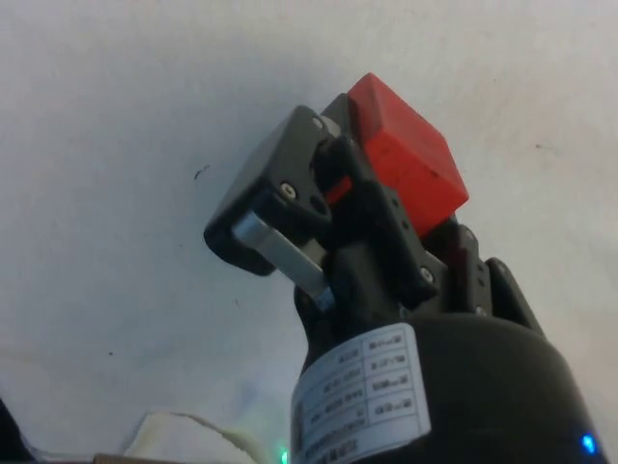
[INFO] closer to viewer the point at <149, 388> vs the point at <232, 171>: point at <232, 171>
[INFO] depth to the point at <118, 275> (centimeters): 46
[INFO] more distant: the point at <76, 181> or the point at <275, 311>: point at <275, 311>
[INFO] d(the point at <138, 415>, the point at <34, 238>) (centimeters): 22
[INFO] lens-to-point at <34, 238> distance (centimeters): 44
